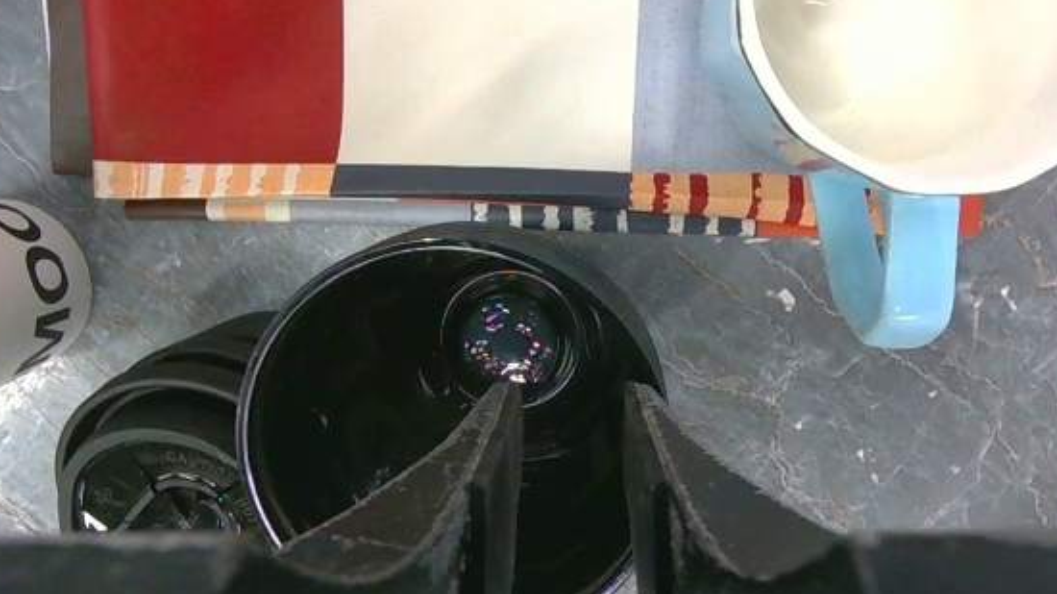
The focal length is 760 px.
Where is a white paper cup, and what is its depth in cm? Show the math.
Location: (29, 268)
Edges: (31, 206), (31, 368)
Size in pixels = 368 - 206 = 162 px
True size ≈ 5.6 cm
Depth = focal length × true size / size in pixels = 760 × 5.6 / 162 = 26.3 cm
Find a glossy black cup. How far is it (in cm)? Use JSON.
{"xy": [375, 360], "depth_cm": 21.9}
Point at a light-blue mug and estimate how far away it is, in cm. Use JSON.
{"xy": [925, 29], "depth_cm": 21.9}
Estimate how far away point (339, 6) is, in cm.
24.6
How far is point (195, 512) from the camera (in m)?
0.21
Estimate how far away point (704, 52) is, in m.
0.21
